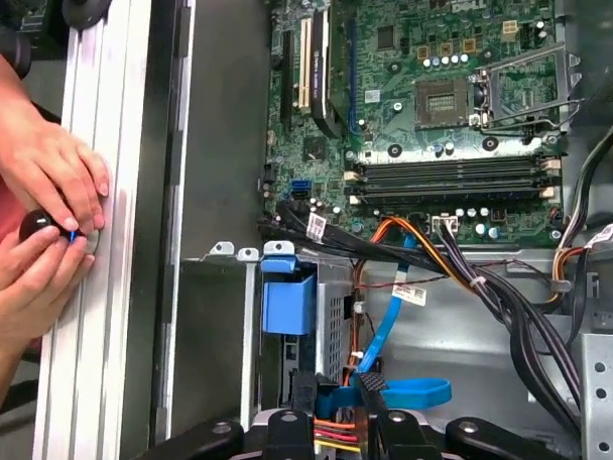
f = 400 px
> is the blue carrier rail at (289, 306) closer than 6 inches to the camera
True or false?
false
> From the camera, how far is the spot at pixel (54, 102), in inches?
about 62.0 inches
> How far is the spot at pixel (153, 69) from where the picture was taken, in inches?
about 9.3 inches
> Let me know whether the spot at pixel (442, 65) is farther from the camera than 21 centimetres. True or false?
true
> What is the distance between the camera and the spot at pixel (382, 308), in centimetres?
about 34.0 centimetres
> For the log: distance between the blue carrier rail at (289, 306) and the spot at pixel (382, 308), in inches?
about 6.1 inches
